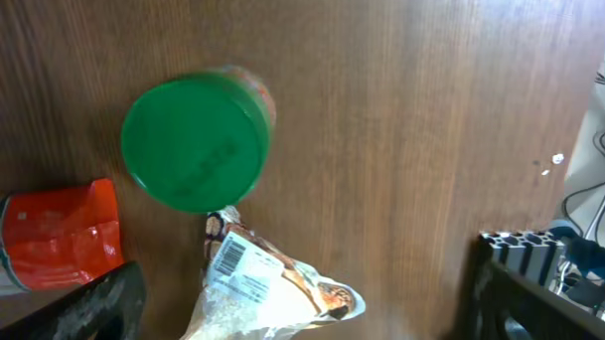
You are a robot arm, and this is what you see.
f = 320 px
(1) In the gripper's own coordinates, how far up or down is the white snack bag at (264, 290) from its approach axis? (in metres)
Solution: down: 0.111 metres
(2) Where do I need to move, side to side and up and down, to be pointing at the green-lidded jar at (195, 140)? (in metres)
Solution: left: 0.056 metres / up: 0.017 metres
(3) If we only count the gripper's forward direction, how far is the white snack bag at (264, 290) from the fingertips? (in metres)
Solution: 0.100 metres
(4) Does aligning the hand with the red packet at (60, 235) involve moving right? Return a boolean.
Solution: false
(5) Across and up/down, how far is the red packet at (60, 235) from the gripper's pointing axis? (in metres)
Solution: left: 0.180 metres / down: 0.070 metres
